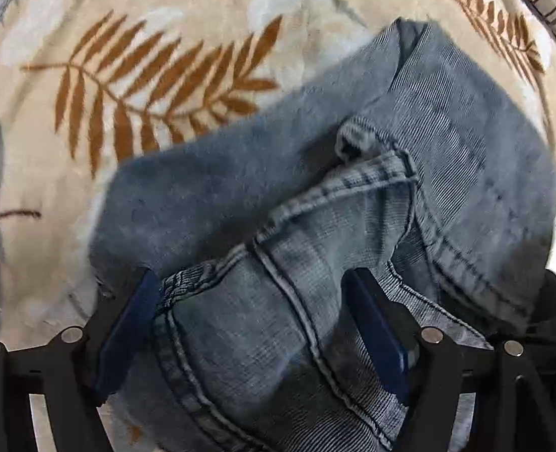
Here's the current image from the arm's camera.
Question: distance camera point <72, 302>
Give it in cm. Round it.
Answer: 14 cm

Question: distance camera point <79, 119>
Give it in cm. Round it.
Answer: 15 cm

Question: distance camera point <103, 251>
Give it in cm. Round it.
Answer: 13 cm

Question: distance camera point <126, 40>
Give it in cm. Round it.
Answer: 16 cm

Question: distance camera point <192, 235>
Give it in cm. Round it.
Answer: 13 cm

